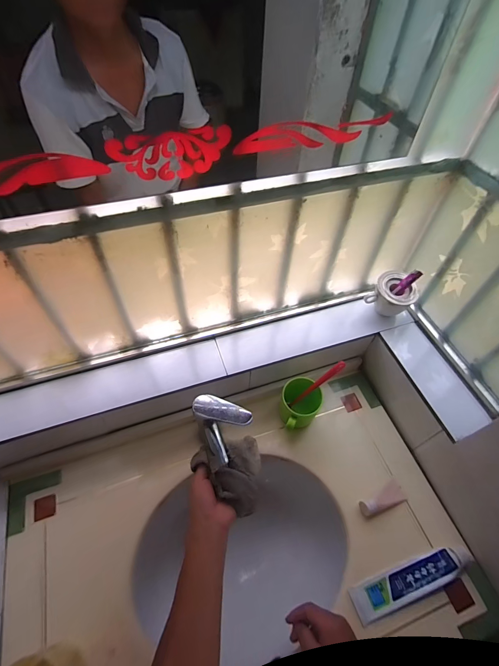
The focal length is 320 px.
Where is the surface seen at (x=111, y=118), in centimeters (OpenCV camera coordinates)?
(-34.0, -52.8, 79.5)

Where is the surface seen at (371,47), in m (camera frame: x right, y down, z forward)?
(0.251, -0.586, 0.662)

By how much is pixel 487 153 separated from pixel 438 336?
0.34 meters

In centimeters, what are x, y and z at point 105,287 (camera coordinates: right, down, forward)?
(-23.3, -7.4, 52.2)

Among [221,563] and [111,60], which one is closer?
[221,563]

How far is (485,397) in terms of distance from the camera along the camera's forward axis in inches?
23.90

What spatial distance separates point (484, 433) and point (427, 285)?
309 mm

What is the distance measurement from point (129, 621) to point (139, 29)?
1196 millimetres

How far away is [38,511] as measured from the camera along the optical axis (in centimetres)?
59.7

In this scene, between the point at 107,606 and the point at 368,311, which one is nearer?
the point at 107,606

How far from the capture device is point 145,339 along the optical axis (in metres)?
0.65

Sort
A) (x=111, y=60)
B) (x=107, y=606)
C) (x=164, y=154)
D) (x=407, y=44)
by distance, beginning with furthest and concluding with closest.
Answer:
1. (x=111, y=60)
2. (x=407, y=44)
3. (x=107, y=606)
4. (x=164, y=154)

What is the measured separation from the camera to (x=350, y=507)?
623mm

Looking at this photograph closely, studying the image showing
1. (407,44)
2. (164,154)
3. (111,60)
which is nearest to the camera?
(164,154)

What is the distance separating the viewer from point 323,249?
0.62m

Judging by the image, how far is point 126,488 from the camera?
0.63 metres

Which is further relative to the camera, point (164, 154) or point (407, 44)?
point (407, 44)

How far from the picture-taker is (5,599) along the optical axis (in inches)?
20.64

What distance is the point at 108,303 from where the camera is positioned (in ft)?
1.81

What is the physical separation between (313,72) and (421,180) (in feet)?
1.22

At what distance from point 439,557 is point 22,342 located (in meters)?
0.81

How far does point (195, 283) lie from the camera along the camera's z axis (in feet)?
1.88

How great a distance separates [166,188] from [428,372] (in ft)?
2.99
